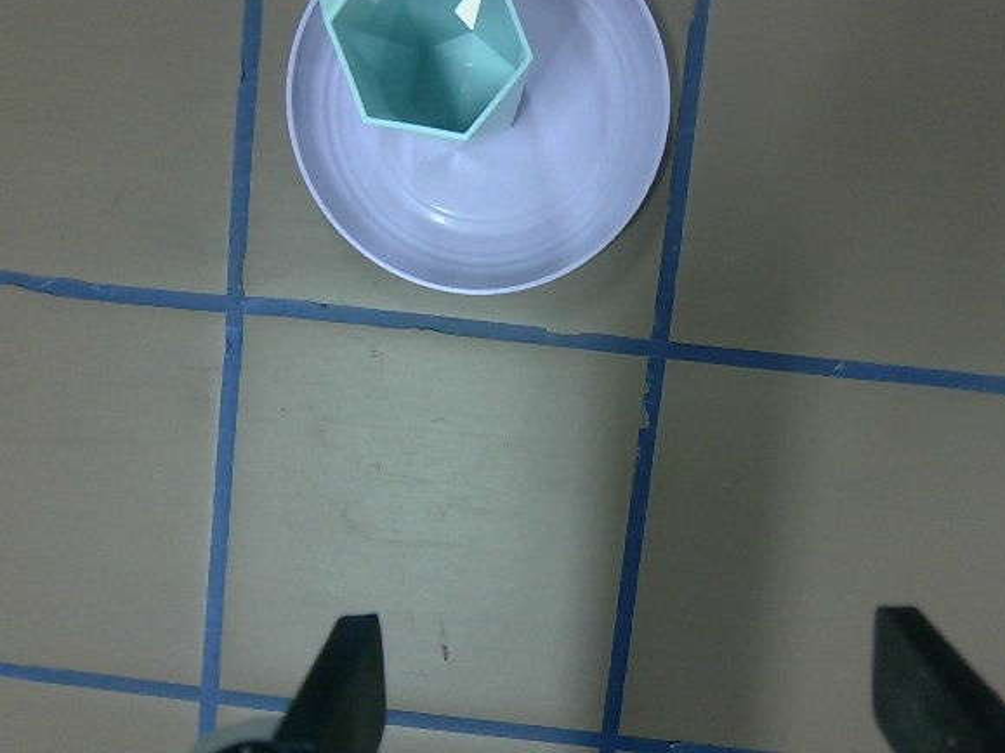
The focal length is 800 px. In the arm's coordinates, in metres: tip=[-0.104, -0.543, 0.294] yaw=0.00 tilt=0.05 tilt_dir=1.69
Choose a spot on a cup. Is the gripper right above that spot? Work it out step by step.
Cup: at (431, 42)
Going straight down, the gripper lands at: (589, 406)
Gap right in the picture ≈ -0.082 m
Gap up in the picture ≈ 0.201 m
Picture right, in the arm's axes = (cos(yaw), sin(yaw)) = (cos(0.00), sin(0.00)) = (1.000, 0.000)
Picture up, in the arm's axes = (-sin(yaw), cos(yaw)) = (0.000, 1.000)
Move = gap right × picture right + gap up × picture up = -0.082 × (1.000, 0.000) + 0.201 × (0.000, 1.000) = (-0.082, 0.201) m
New position = tip + move = (-0.104, -0.543) + (-0.082, 0.201) = (-0.186, -0.342) m
Distance to move = √((-0.082)² + 0.201²) = 0.217 m
Lined up (within 0.02 m)? 0.217 ≥ 0.02, so no
